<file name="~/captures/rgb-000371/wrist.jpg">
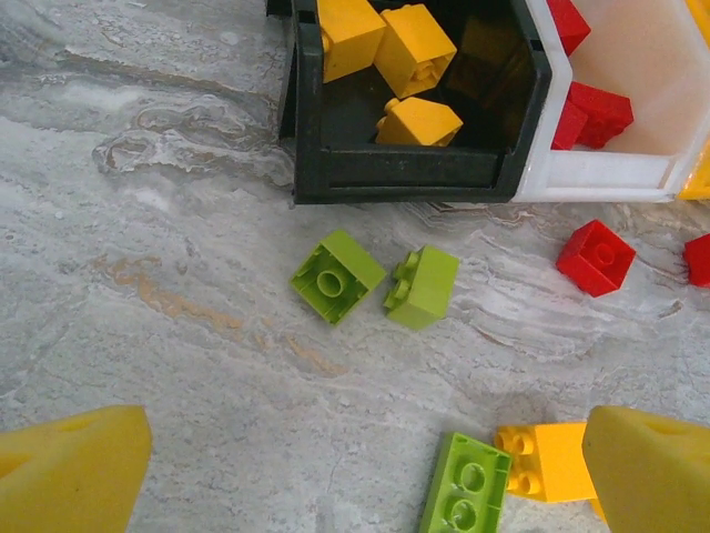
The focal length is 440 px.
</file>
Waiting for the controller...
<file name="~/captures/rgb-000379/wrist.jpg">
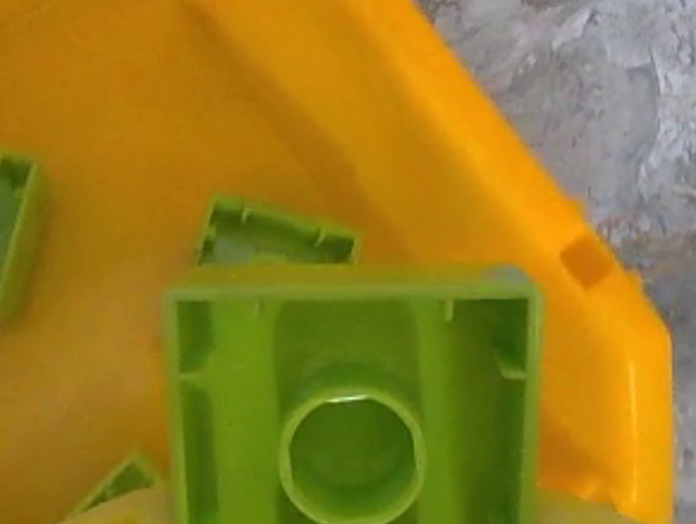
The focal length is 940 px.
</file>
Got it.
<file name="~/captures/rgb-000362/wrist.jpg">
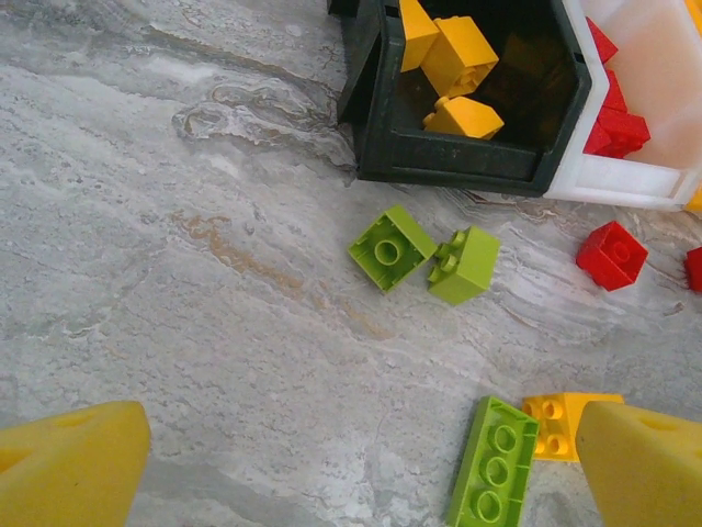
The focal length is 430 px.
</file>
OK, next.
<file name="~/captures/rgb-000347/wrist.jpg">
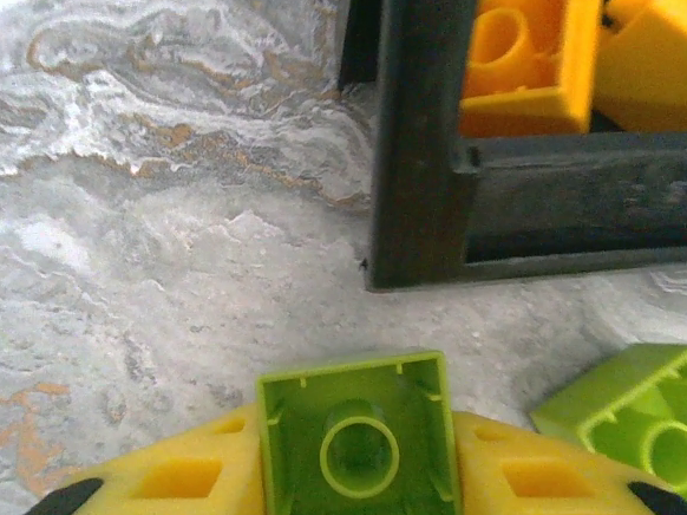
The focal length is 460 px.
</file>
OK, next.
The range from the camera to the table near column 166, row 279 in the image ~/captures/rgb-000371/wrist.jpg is 20.1 centimetres.
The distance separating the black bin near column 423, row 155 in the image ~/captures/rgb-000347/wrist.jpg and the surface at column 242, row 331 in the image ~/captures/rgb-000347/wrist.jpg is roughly 6.2 centimetres.
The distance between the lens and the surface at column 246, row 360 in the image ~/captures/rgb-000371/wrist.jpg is 19.9 centimetres.
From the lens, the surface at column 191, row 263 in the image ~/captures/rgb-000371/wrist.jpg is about 20.7 centimetres away.
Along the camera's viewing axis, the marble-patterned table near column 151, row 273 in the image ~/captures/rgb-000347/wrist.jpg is 10.4 centimetres out.
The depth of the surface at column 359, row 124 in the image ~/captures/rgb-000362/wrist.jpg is 24.6 centimetres.
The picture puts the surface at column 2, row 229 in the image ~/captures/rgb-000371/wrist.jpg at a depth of 19.0 centimetres.
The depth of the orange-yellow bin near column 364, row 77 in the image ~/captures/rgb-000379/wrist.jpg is 15.3 centimetres.
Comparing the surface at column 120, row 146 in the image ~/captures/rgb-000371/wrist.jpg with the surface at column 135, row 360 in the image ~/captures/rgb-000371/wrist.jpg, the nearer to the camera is the surface at column 135, row 360 in the image ~/captures/rgb-000371/wrist.jpg.
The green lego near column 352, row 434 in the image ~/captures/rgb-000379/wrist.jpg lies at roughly 8.1 centimetres from the camera.
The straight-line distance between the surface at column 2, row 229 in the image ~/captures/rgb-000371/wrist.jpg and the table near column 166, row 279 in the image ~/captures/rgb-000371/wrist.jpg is 7.2 centimetres.
